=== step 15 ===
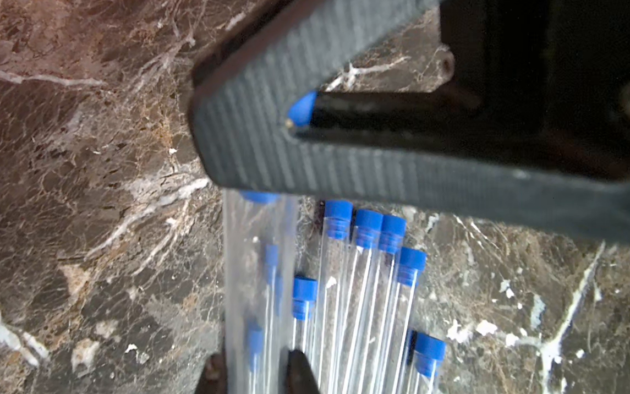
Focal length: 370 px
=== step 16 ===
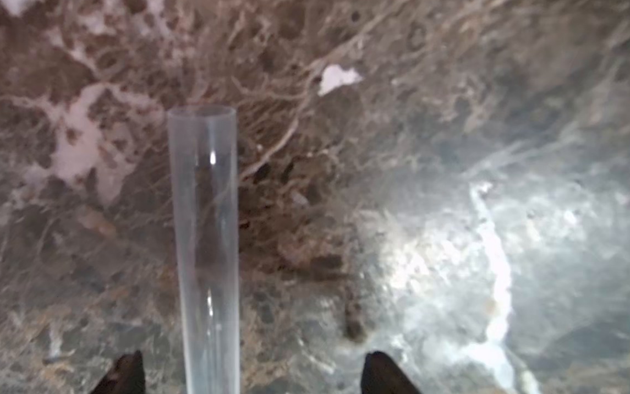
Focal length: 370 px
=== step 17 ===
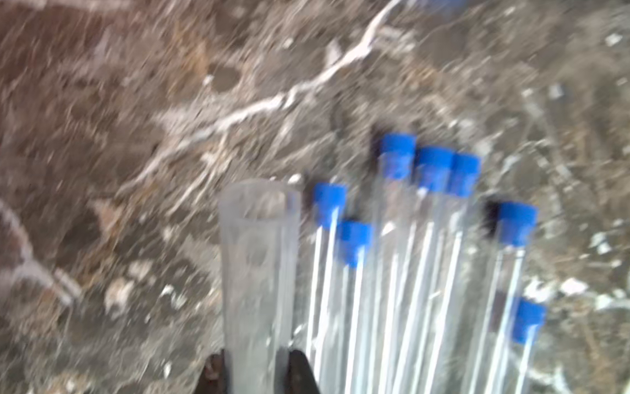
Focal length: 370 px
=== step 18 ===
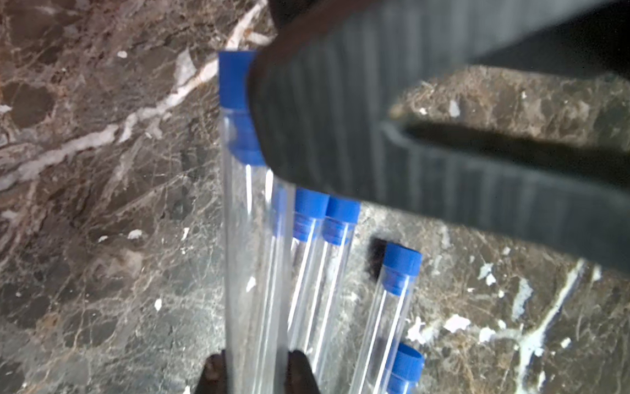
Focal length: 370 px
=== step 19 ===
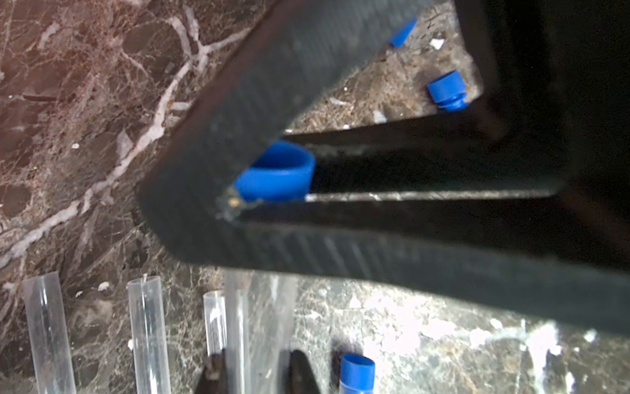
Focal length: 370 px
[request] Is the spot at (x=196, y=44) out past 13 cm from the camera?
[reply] yes
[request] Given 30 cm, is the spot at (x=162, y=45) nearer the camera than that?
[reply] yes
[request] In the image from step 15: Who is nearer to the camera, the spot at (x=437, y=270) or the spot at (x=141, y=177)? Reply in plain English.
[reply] Comparing the spot at (x=437, y=270) and the spot at (x=141, y=177), the smaller distance from the camera belongs to the spot at (x=141, y=177).
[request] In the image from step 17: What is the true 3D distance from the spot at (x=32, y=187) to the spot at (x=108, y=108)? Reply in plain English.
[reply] As the crow flies, the spot at (x=32, y=187) to the spot at (x=108, y=108) is 4.9 cm.
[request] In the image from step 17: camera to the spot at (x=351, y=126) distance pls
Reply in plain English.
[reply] The depth of the spot at (x=351, y=126) is 20.2 cm.
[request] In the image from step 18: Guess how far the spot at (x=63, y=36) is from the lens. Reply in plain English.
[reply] The depth of the spot at (x=63, y=36) is 12.0 cm.
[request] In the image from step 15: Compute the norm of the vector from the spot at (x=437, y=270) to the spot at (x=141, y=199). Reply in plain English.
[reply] Going straight from the spot at (x=437, y=270) to the spot at (x=141, y=199) covers 18.6 cm.
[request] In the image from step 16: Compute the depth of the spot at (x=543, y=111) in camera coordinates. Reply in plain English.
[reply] Looking through the camera, the spot at (x=543, y=111) is about 9.1 cm away.
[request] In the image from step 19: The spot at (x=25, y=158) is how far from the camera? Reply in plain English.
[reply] The depth of the spot at (x=25, y=158) is 15.8 cm.
